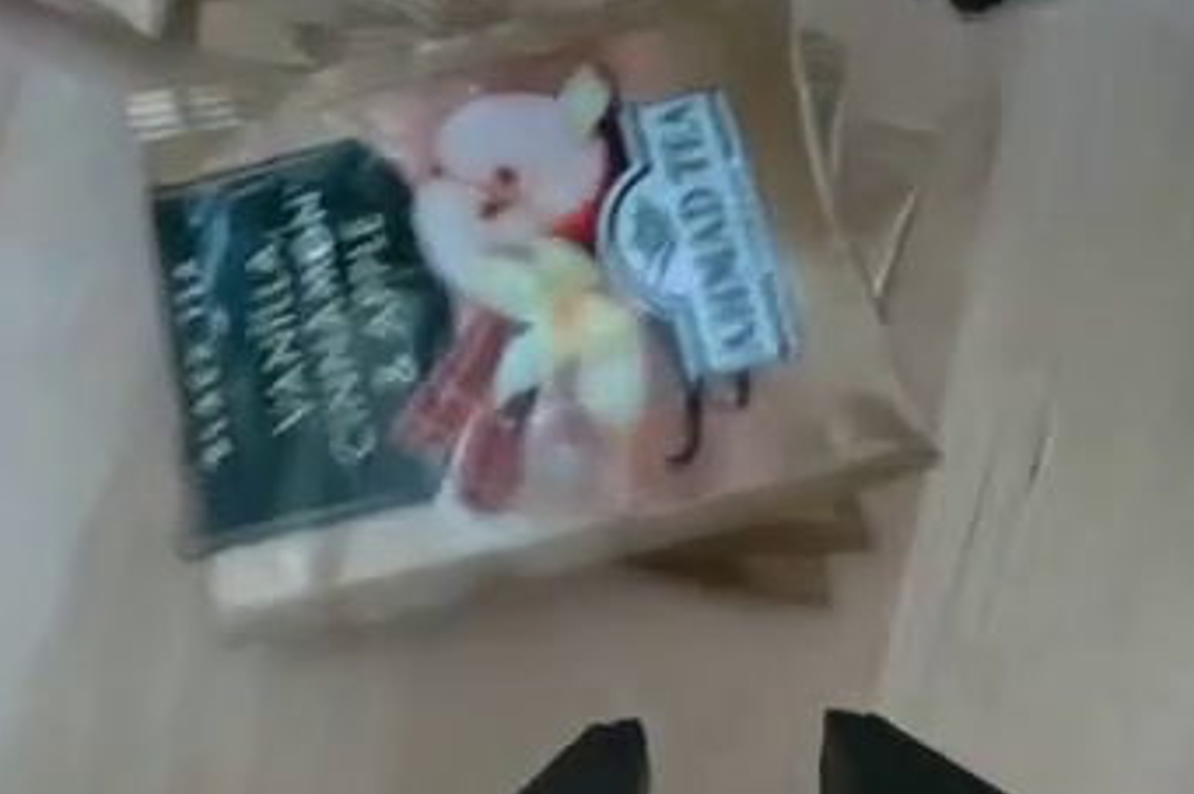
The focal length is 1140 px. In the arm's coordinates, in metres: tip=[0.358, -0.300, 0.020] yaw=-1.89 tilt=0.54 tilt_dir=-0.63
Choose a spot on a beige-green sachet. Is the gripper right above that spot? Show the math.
Beige-green sachet: at (505, 292)
Where the gripper would land: (669, 741)
Gap right in the picture: about -0.021 m
Gap up in the picture: about 0.048 m
Picture right, in the arm's axes = (cos(yaw), sin(yaw)) = (cos(-1.89), sin(-1.89)) = (-0.314, -0.949)
Picture up, in the arm's axes = (-sin(yaw), cos(yaw)) = (0.949, -0.314)
Move = gap right * picture right + gap up * picture up = -0.021 * (-0.314, -0.949) + 0.048 * (0.949, -0.314) = (0.052, 0.005) m
Goal = tip + move = (0.358, -0.300) + (0.052, 0.005) = (0.410, -0.295) m
Length of the move = sqrt(0.052^2 + 0.005^2) = 0.052 m
Lined up (within 0.02 m)? 0.052 >= 0.02, so no
